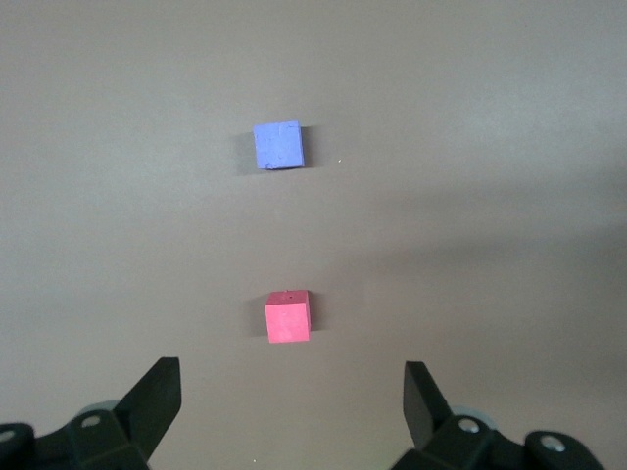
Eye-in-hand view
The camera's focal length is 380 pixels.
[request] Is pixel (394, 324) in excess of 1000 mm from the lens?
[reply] No.
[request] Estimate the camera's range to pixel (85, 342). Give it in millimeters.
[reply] 626 mm.
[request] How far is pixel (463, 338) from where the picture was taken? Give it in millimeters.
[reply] 613 mm.
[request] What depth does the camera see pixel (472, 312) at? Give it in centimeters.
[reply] 60.6 cm.
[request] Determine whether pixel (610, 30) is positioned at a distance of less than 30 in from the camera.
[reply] Yes.
